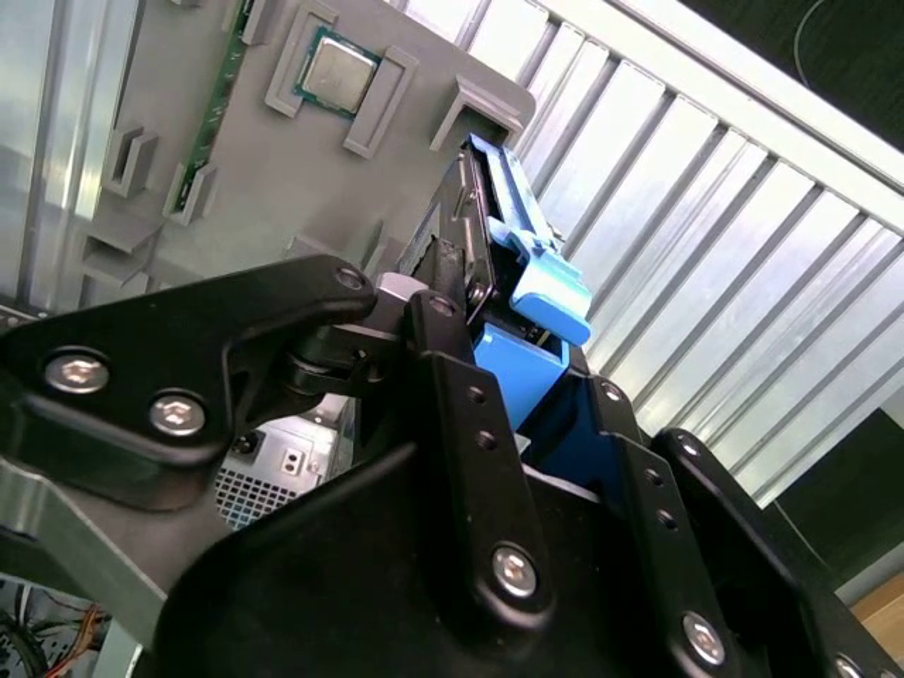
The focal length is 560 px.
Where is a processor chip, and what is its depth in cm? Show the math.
Pixel: (336, 74)
Edges: (306, 60), (367, 86)
Size in pixels = sqrt((367 - 306)**2 + (86 - 60)**2) = 66 px
Physical size ~ 3.4 cm
Distance = focal length * physical size / size in pixels = 560 * 3.4 / 66 = 28.8 cm
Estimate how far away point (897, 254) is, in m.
0.375
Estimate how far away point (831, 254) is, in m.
0.375
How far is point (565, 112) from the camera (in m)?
0.328
